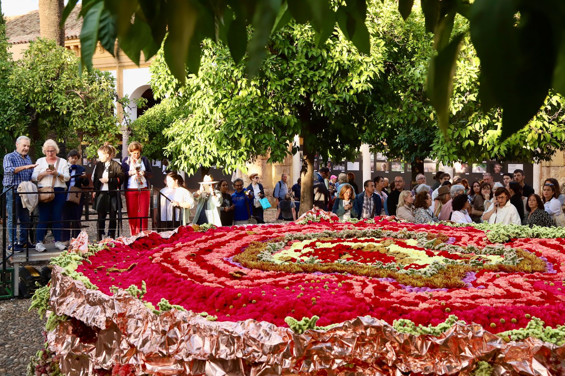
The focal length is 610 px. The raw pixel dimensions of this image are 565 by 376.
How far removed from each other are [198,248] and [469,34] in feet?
15.5

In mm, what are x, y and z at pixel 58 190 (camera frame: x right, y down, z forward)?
(-3127, 35, 8547)

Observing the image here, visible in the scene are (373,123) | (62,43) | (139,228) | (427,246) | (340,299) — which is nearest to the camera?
(340,299)

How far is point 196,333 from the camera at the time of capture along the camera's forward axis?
10.7 feet

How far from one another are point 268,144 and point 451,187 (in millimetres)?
3270

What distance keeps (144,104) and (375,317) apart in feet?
42.2

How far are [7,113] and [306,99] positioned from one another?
637cm

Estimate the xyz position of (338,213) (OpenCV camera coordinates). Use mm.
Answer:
(891, 402, 9797)

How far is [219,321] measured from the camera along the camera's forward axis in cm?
326

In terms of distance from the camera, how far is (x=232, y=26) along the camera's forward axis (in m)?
1.42

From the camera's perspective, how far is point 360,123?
1128 cm

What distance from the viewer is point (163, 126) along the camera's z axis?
947 inches

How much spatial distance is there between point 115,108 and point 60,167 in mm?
5104

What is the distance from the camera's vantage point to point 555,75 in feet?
3.39

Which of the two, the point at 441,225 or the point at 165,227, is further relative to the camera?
the point at 165,227

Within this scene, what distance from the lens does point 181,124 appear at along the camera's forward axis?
36.0 ft

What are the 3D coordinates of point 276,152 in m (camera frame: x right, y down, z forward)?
(-0.10, -0.58, 9.95)

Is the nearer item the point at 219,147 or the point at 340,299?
the point at 340,299

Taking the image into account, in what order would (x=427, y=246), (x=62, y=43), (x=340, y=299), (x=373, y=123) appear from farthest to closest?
(x=62, y=43) → (x=373, y=123) → (x=427, y=246) → (x=340, y=299)

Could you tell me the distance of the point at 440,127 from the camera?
1206mm

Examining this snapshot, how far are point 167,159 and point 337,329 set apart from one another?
22828 millimetres

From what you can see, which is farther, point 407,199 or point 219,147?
point 219,147

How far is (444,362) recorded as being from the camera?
114 inches
